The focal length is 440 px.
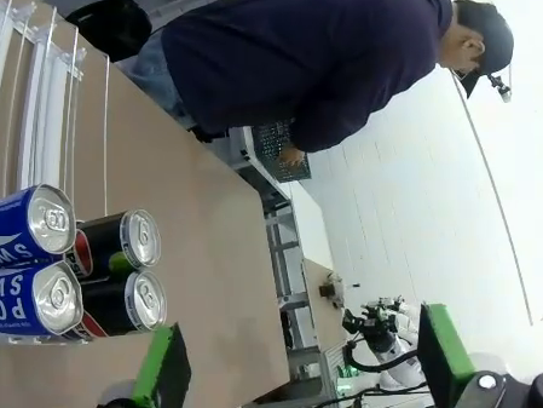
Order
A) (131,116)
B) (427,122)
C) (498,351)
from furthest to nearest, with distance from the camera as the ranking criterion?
(427,122), (498,351), (131,116)

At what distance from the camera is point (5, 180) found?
1.327ft

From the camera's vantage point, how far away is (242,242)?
1.115 metres

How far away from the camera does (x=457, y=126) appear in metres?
4.185

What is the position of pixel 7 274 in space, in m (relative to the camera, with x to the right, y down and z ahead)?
(-0.184, 0.050, 0.266)

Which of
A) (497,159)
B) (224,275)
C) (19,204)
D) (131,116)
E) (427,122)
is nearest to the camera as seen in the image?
(19,204)

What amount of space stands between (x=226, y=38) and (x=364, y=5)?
0.323m

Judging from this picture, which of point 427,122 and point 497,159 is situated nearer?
point 497,159

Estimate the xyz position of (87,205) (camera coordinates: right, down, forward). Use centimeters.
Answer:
(-24.2, 0.3, 54.5)

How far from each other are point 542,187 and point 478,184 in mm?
657

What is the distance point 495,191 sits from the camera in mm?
3913

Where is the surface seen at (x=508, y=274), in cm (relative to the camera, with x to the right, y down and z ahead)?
(223.7, 68.2, 371.1)

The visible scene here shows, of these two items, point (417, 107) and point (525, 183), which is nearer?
point (525, 183)

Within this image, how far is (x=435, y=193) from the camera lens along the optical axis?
4.163 metres

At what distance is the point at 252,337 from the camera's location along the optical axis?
101.9cm

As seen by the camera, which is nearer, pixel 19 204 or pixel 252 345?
pixel 19 204

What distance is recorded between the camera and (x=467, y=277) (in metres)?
3.870

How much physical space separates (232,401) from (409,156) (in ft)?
12.907

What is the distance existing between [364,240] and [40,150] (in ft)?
13.315

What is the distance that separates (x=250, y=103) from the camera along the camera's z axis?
1.025 m

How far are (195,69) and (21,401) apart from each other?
0.804m

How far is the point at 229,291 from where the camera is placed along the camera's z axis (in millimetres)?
959

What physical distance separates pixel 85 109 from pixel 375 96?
660mm
